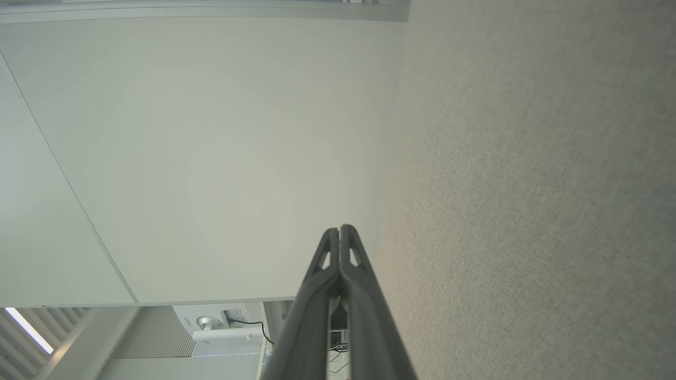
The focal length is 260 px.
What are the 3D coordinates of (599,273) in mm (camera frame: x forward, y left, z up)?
(100, -105, -25)

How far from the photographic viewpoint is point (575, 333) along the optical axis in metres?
0.112

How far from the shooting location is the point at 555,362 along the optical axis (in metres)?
0.123

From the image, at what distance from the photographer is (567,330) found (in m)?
0.115

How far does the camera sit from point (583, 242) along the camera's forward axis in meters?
0.107

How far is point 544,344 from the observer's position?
12.9 centimetres

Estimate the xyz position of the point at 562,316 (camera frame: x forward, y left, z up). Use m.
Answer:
(0.118, -0.105, -0.049)

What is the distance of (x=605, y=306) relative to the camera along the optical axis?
3.90 inches

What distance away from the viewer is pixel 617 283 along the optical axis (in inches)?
3.71

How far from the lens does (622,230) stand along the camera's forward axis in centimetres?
9.2

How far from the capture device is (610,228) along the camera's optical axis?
0.317ft

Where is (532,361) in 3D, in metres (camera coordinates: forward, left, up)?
(0.137, -0.105, -0.082)
